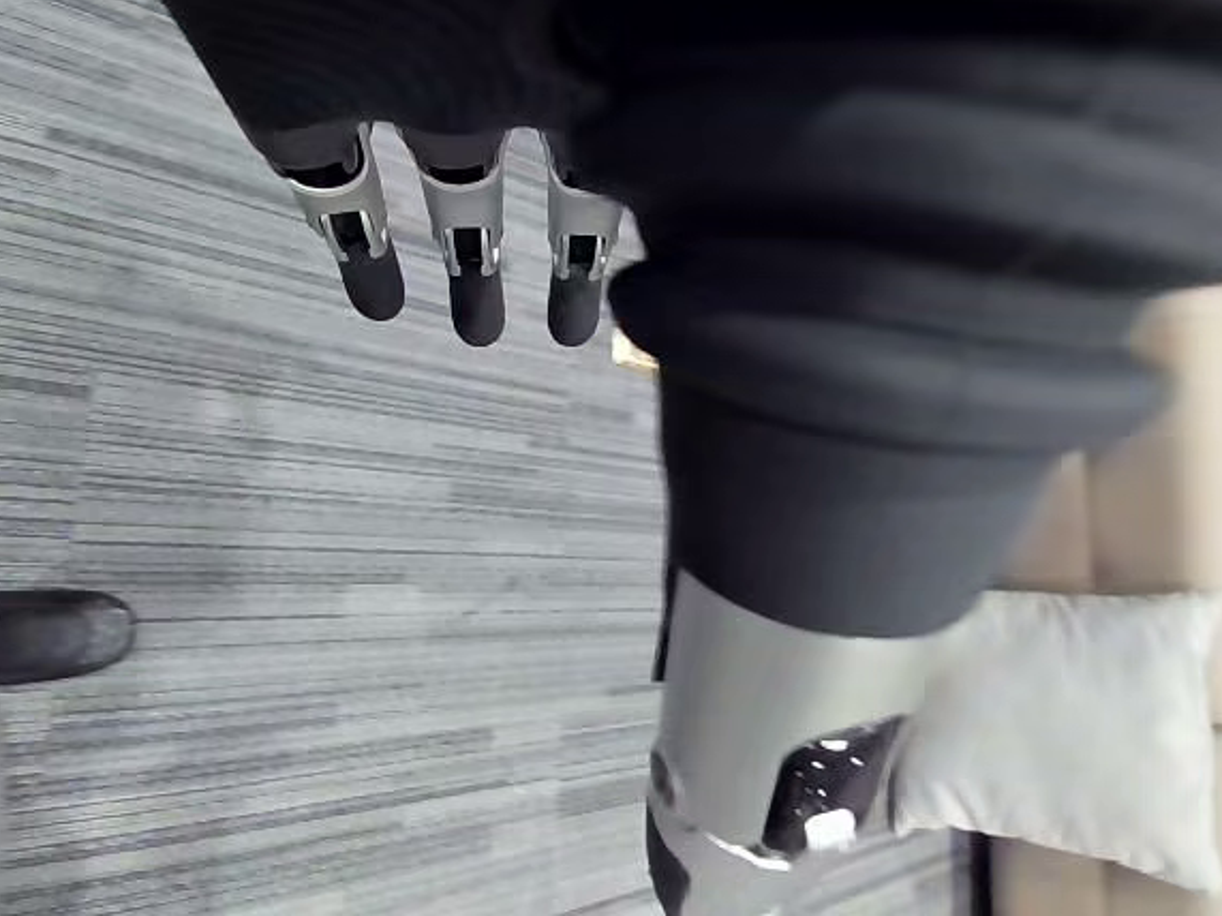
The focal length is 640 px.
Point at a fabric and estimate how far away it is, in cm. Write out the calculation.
Location: (1064, 735)
Endpoints: (1059, 848), (1062, 596)
Size in the image = sqrt((1062 - 1059)**2 + (848 - 596)**2) = 252 px
Physical size ~ 39.5 cm
Distance = focal length * physical size / size in the image = 640 * 39.5 / 252 = 100.3 cm
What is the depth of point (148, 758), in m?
0.525
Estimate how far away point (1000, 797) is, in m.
1.033
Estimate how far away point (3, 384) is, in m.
0.497
